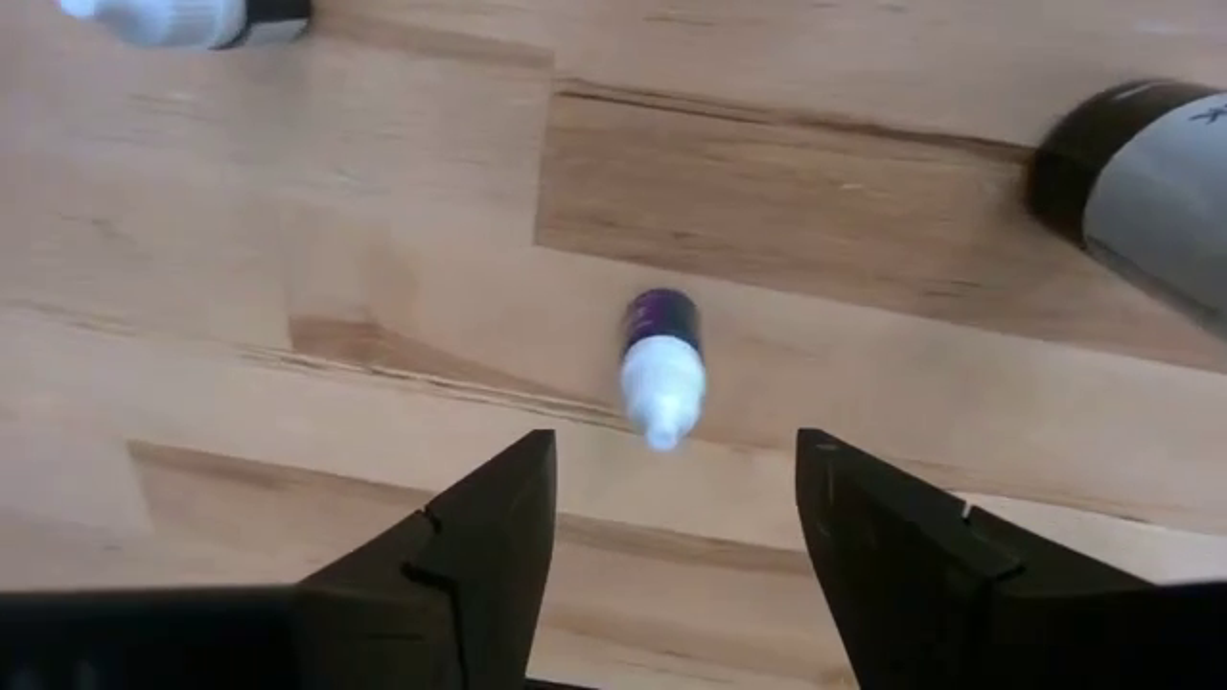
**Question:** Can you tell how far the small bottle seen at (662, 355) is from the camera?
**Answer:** 12.8 cm

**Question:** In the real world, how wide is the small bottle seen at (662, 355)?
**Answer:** 1.7 cm

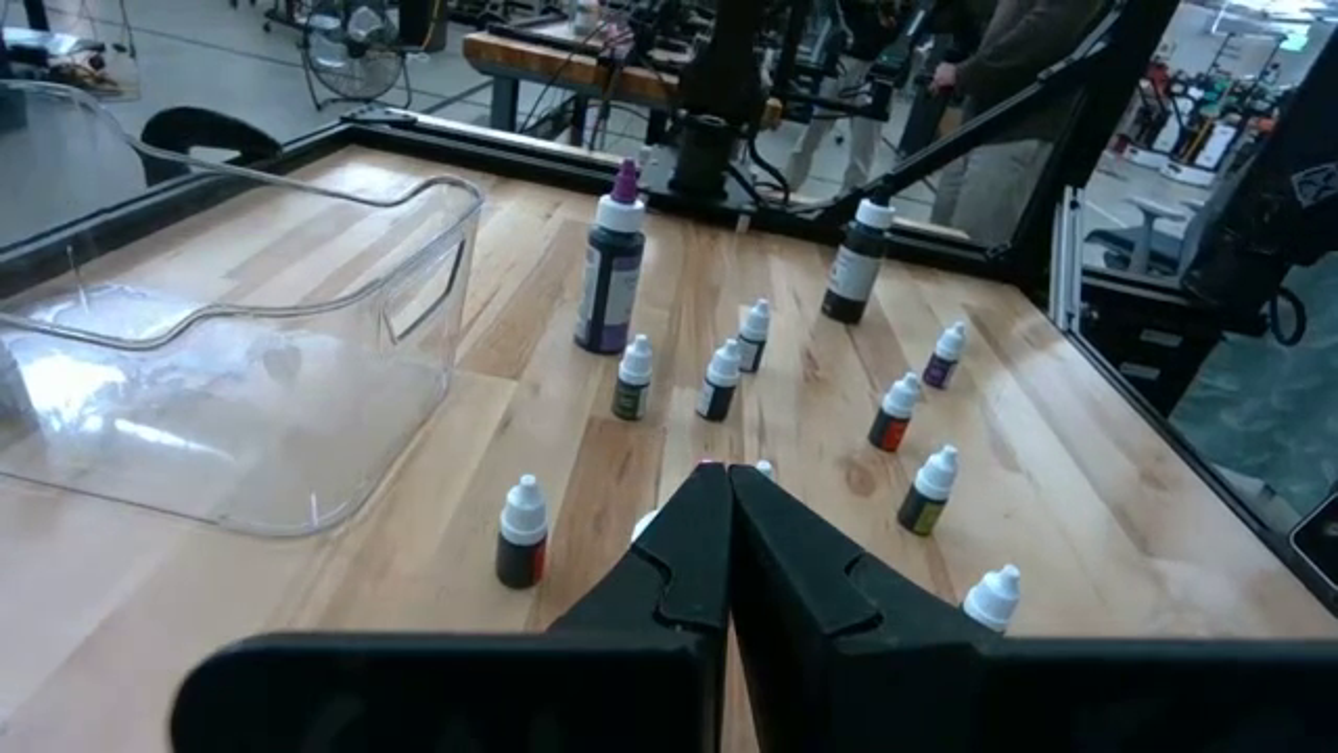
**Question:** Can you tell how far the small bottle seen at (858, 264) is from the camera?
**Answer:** 52.6 cm

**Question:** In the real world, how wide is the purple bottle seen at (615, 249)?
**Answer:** 3.1 cm

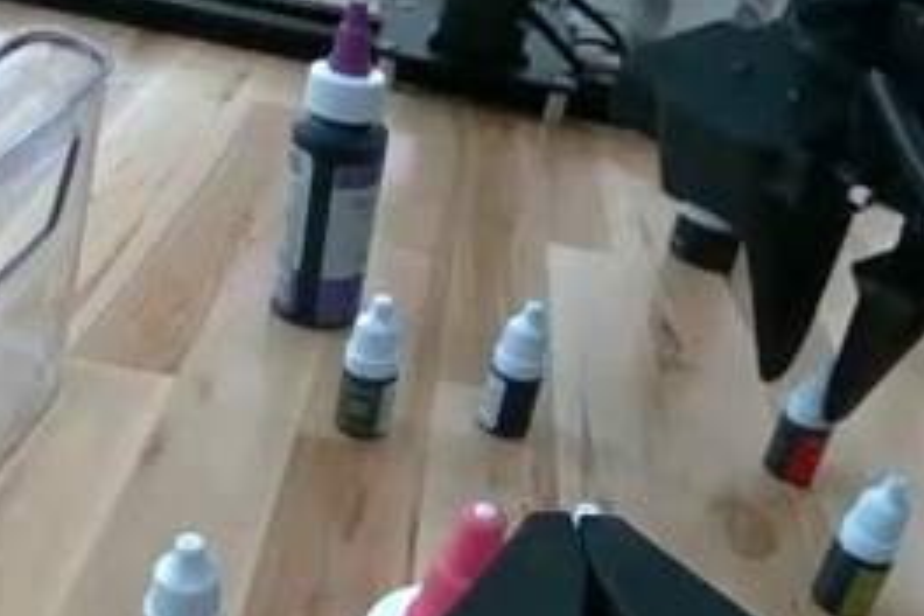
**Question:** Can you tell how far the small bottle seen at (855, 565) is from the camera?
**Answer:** 33.6 cm

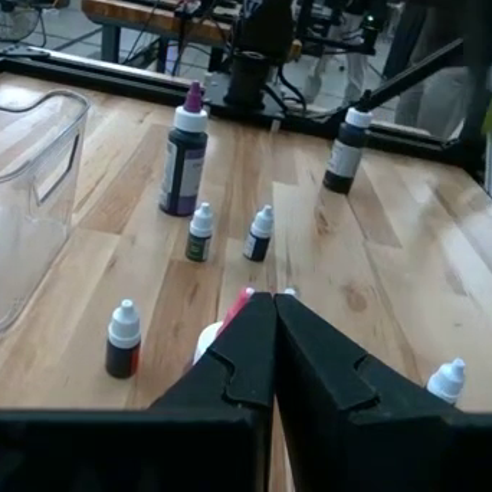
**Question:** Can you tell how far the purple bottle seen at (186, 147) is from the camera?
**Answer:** 39.9 cm

